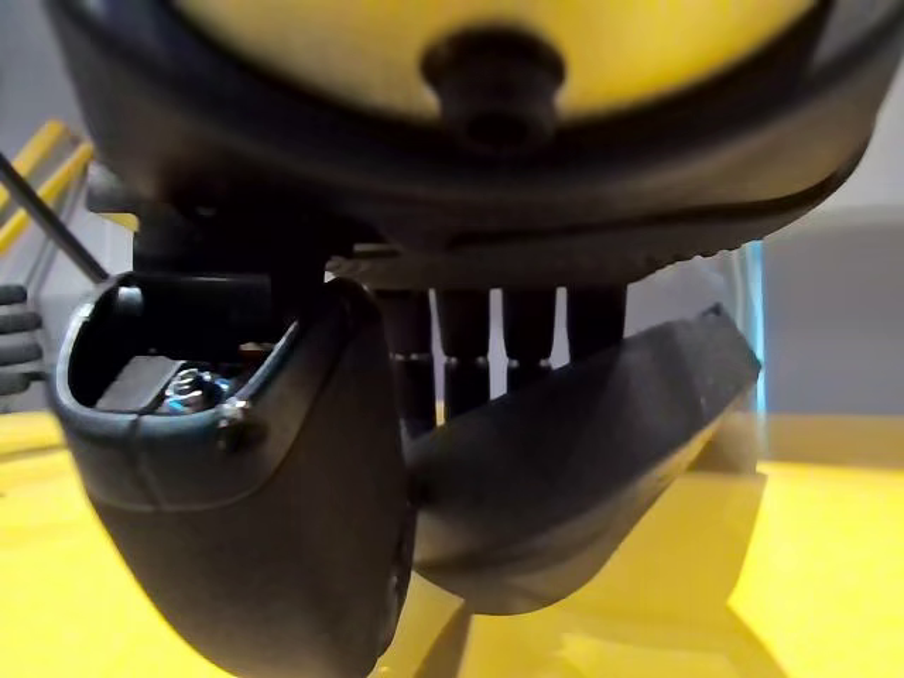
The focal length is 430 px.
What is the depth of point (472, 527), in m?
0.088
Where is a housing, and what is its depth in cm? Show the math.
Pixel: (593, 437)
Edge pixels: (546, 378), (623, 539)
Span in pixels = sqrt((623 - 546)^2 + (539 - 378)^2) = 178 px
Physical span ≈ 3.6 cm
Distance from the camera = focal length * physical span / span in pixels = 430 * 3.6 / 178 = 8.7 cm
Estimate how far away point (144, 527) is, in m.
0.054
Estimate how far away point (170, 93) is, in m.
0.050
